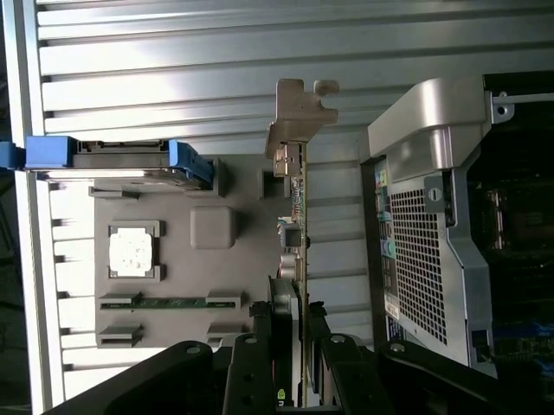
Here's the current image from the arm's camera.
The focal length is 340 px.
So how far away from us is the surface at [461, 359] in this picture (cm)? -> The camera is 21 centimetres from the surface at [461, 359].
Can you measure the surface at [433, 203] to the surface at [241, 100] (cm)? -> I get 24 centimetres.
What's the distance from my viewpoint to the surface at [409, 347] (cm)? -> About 10 centimetres from the camera.
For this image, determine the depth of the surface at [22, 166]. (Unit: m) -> It's about 0.22 metres away.
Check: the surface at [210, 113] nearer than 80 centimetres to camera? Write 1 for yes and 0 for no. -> 1
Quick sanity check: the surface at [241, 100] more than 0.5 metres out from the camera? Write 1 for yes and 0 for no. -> 0
